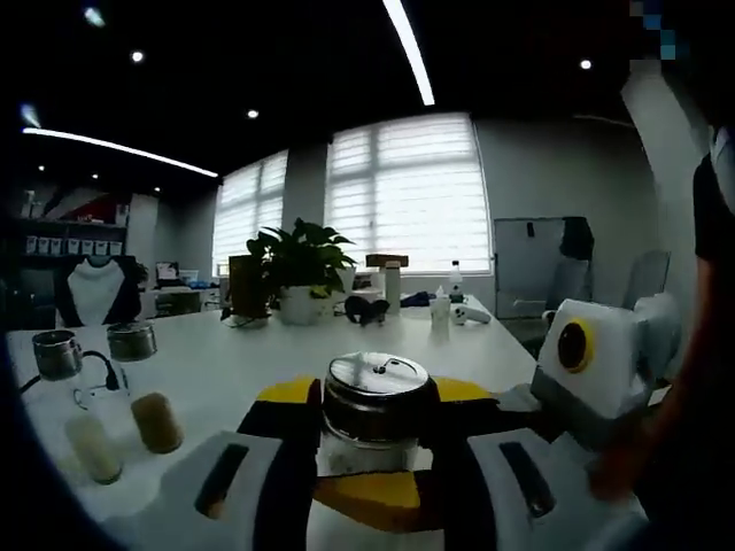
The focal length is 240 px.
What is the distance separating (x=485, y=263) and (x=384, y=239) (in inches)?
40.22

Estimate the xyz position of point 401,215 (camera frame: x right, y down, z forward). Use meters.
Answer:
(0.262, -0.572, 2.354)

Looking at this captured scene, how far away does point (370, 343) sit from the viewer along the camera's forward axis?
0.568 metres

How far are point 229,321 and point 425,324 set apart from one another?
27.59 inches

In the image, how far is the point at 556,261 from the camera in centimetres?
153.8

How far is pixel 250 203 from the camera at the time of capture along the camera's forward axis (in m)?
3.161

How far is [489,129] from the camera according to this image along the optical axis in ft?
6.411

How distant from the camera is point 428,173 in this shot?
7.382ft

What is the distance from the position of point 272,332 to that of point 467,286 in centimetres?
181.7

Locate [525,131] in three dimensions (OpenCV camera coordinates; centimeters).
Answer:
(153.9, -144.5, 180.2)

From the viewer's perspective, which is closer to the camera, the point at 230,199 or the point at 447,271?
the point at 447,271

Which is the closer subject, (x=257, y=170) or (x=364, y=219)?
(x=364, y=219)

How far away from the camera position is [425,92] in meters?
1.703

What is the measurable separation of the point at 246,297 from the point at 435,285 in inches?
66.52

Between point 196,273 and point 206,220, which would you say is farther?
point 206,220

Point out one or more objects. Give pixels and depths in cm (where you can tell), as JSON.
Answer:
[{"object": "window blinds", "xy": [402, 189]}, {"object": "white counter", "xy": [242, 366], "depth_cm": 37.4}]

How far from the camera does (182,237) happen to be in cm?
389.3

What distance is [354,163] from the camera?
100.37 inches
